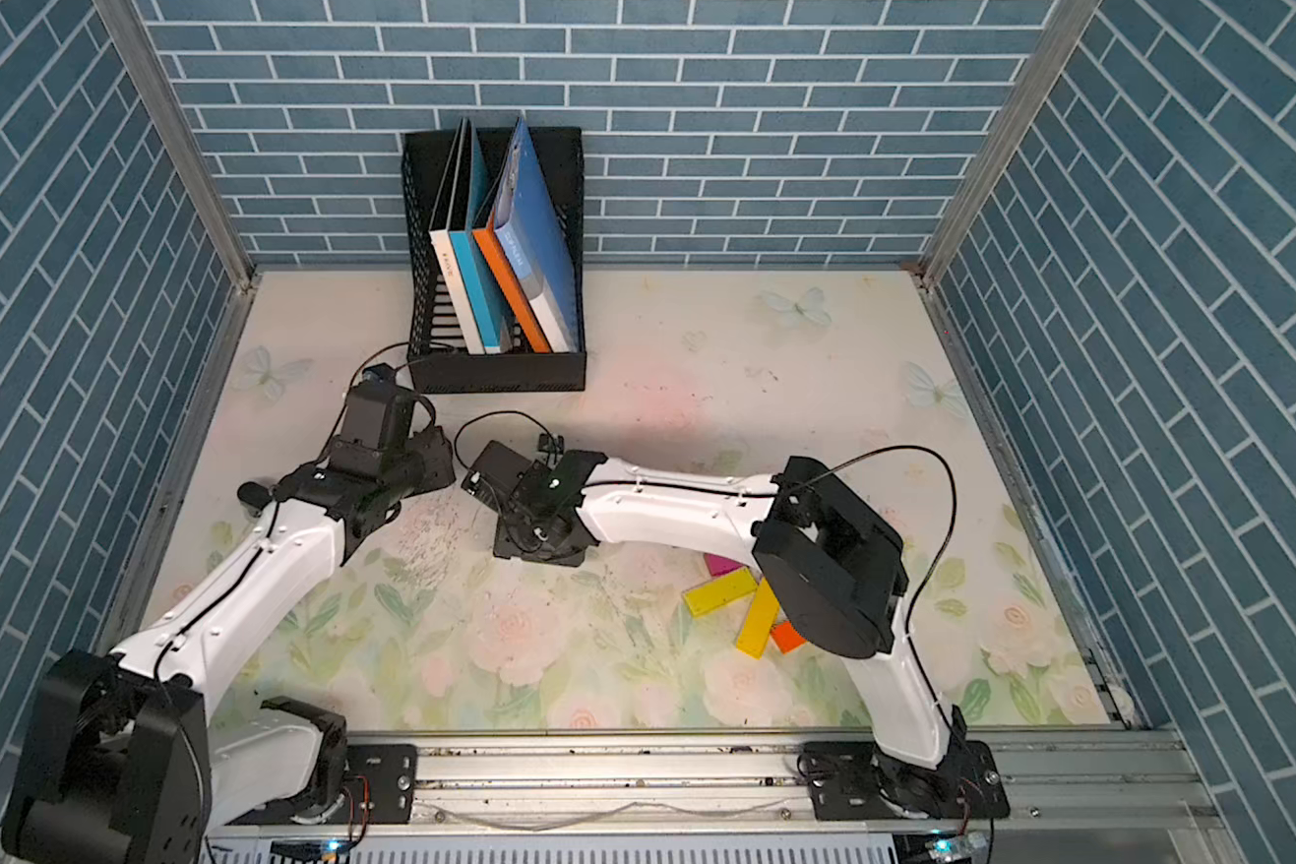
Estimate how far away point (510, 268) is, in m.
0.898
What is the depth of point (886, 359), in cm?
113.2
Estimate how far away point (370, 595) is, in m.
0.886
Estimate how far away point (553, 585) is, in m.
0.895
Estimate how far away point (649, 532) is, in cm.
61.0
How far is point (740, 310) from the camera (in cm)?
117.7
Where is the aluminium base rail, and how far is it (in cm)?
(674, 780), 76.9 cm
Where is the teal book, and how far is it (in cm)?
(478, 272), 89.8 cm
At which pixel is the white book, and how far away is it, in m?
(446, 248), 0.862 m
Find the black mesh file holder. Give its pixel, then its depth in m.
(436, 354), 1.124 m
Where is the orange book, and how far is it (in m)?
(537, 344), 1.013 m
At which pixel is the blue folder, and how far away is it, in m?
(529, 239), 0.903 m
